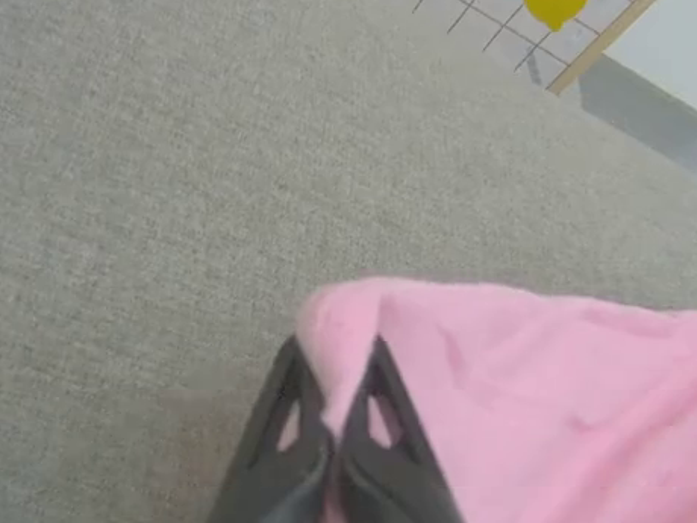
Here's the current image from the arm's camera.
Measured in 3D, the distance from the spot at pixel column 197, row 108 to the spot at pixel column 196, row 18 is four centimetres.
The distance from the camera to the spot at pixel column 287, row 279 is twenty-one centimetres.
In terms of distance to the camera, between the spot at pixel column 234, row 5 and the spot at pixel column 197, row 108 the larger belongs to the spot at pixel column 234, row 5.
